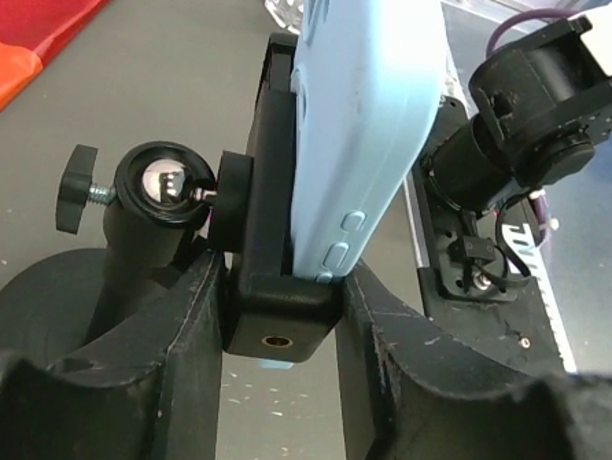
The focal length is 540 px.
Prompt: Tell me how far into the scene the spot at pixel (111, 153) sits, measured from the camera. Answer in mm.
Response: 329

Prompt: The spot at pixel (165, 184) vs the spot at pixel (472, 243), which is nearer the lens?
Response: spot at pixel (165, 184)

Prompt: Check the photo: how much farther is the spot at pixel (548, 136) than the spot at pixel (376, 294), in mm?
Response: 217

Prompt: Compute the norm of the vector from the spot at pixel (111, 153) to the spot at pixel (205, 84). Answer in mm.
Response: 97

Prompt: quick q: the spot at pixel (243, 85) under 800mm from the cam? Write 1 for yes and 0 for no.
Response: 1

Prompt: Guess how far the spot at pixel (205, 84) is from the lens. Answer in mm.
Response: 389

Prompt: Report the point-to-point distance between the spot at pixel (548, 136) and the spot at pixel (243, 85). Answer in mm.
Response: 216

